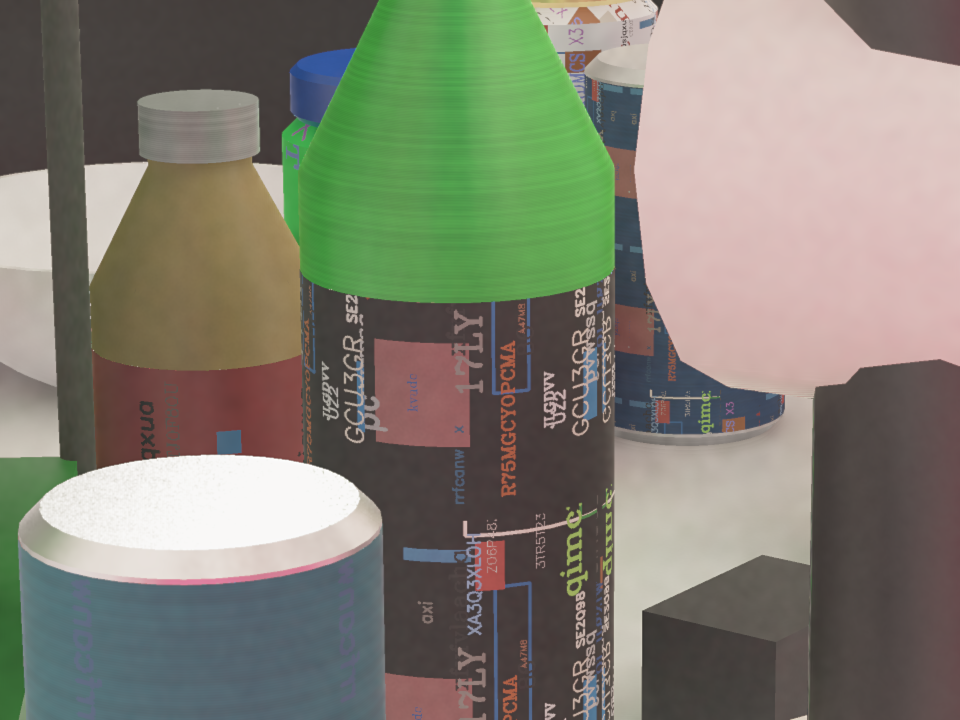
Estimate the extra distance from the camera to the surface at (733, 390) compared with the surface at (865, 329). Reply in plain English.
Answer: It's 43.9 centimeters farther away.
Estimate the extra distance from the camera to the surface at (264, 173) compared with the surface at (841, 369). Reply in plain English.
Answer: It's 59.6 centimeters farther away.
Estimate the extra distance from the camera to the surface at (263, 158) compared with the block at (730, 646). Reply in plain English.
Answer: It's 65.1 centimeters farther away.
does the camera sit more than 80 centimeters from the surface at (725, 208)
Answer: No
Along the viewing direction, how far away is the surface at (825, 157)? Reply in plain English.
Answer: Approximately 61.1 centimeters.
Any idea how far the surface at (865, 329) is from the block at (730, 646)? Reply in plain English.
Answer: Straight line: 18.6 centimeters.
